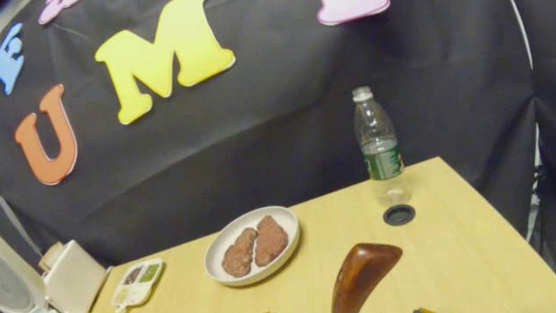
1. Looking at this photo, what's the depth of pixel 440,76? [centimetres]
58.6 centimetres
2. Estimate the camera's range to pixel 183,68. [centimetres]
65.2 centimetres
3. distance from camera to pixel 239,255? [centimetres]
49.6 centimetres
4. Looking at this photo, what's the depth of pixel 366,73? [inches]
24.0 inches
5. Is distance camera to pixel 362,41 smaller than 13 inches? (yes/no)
no
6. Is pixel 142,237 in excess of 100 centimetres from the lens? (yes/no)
no
